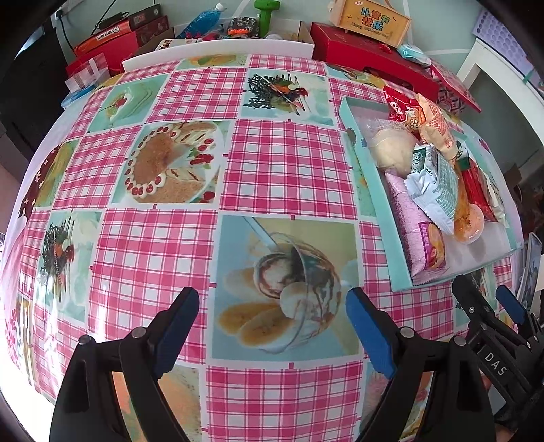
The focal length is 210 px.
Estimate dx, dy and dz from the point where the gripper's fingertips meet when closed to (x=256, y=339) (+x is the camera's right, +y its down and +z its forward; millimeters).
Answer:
(-11, 42, 7)

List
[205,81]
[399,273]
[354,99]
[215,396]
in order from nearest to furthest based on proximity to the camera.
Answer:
[215,396] < [399,273] < [354,99] < [205,81]

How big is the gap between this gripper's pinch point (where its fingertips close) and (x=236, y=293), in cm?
3.3

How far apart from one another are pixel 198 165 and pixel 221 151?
0.092ft

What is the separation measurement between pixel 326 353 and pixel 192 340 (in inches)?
3.98

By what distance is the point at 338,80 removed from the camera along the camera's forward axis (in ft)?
0.822

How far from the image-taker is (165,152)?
0.190m

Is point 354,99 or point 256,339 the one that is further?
point 354,99

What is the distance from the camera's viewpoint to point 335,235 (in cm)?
17.2

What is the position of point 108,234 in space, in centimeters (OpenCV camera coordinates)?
(-15.5, 0.0, 15.5)

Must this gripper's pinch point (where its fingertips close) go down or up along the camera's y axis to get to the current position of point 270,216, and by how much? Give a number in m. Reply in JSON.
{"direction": "up", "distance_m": 0.050}

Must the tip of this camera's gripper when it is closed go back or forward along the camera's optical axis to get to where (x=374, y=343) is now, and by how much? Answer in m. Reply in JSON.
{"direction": "back", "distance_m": 0.056}

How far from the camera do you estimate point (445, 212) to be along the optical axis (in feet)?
0.414

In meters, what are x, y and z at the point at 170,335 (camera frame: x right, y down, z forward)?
(-0.042, 0.042, 0.072)

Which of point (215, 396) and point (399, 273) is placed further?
point (399, 273)

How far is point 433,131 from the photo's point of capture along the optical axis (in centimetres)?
12.9

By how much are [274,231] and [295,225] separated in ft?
0.060

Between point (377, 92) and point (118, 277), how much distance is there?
1.388 feet

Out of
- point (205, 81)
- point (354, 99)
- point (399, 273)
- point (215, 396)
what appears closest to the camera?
point (215, 396)

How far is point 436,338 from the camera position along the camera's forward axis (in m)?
0.141

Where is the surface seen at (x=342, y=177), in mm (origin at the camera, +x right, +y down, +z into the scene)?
(71, -57, 195)

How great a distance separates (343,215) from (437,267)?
10.0cm

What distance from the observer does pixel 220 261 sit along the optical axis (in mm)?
156

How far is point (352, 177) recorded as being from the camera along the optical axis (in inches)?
7.73

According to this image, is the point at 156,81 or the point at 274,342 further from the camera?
the point at 156,81

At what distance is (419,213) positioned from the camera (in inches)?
5.66

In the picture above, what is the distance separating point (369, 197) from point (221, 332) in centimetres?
18.0
